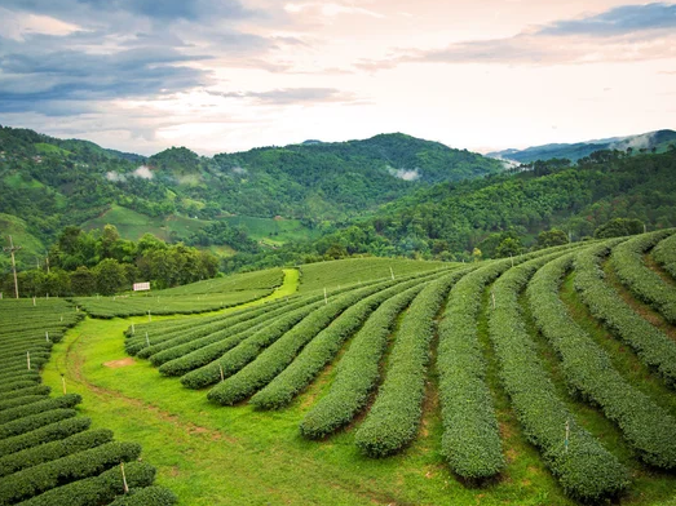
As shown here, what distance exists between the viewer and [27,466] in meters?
18.7

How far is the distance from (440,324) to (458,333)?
2.50 m

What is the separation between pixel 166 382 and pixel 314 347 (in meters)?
10.2

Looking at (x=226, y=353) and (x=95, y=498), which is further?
(x=226, y=353)

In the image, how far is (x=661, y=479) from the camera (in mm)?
14537

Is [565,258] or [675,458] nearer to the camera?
[675,458]

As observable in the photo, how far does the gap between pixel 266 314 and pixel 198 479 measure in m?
23.7

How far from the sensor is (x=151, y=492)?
16.3 m

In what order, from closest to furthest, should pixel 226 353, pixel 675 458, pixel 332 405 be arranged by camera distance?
pixel 675 458 → pixel 332 405 → pixel 226 353

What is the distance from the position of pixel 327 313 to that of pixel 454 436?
19530 millimetres

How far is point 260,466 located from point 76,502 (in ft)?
21.8

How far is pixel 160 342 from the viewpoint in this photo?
3852cm

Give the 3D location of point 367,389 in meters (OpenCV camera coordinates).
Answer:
(1.47, 6.77, 22.90)

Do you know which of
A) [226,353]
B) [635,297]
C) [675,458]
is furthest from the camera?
[226,353]

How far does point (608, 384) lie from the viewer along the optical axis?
18623 millimetres

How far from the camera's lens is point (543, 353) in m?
23.8

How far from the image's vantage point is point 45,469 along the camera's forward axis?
698 inches

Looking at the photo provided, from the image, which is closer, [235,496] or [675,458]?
[675,458]

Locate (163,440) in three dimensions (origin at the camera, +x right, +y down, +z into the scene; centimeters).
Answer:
(-847, 913, 2246)

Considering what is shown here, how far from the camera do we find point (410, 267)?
2971 inches

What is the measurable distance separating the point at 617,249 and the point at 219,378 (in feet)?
99.6

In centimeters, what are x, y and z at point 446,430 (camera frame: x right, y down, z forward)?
(428, 703, 1823)

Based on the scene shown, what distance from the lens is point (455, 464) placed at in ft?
53.4
